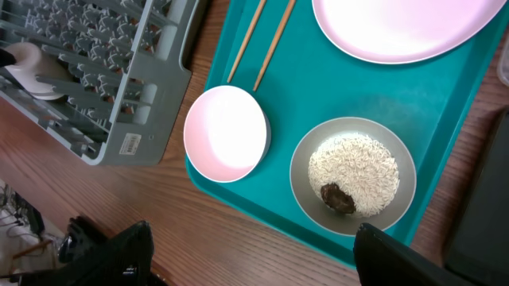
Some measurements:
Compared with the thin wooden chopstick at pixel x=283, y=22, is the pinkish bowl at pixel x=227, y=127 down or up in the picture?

Down

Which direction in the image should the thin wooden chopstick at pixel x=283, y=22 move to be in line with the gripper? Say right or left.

Left

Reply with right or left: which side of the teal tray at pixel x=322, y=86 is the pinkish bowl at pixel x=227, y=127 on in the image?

Left

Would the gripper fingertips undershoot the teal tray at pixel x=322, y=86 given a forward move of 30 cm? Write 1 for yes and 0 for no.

0

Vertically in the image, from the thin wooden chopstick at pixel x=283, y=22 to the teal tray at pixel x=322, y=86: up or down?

Down

